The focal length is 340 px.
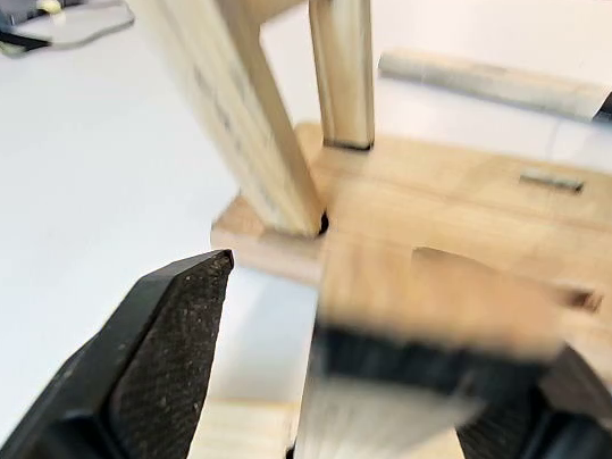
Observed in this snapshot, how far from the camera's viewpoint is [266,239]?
7.67 inches

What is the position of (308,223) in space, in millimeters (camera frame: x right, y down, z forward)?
(1, -3, 178)

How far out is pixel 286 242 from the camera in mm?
194

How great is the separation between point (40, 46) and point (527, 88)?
0.614 meters

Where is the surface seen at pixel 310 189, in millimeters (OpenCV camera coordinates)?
(2, -20, 173)

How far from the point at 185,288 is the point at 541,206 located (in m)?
0.217

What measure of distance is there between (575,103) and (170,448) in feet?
1.244

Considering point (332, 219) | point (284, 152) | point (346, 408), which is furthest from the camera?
point (332, 219)

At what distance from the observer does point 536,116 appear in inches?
12.13

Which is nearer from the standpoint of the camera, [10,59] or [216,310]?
[216,310]

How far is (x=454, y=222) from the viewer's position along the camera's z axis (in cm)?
20.2

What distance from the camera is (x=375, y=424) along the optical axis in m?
0.068

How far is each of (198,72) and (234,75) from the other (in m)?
0.013

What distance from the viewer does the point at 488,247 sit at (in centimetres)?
18.7

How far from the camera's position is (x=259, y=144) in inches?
5.55

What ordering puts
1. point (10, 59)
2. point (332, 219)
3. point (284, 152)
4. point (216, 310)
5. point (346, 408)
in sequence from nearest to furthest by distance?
point (346, 408)
point (216, 310)
point (284, 152)
point (332, 219)
point (10, 59)

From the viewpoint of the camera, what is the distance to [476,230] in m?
0.197

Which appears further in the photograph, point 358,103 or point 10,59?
point 10,59

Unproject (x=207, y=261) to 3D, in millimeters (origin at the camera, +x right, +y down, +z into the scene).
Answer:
(-25, 8, 87)

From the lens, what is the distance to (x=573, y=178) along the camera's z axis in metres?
0.218

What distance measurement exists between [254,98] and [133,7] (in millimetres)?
45

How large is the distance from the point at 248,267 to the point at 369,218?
7.9cm
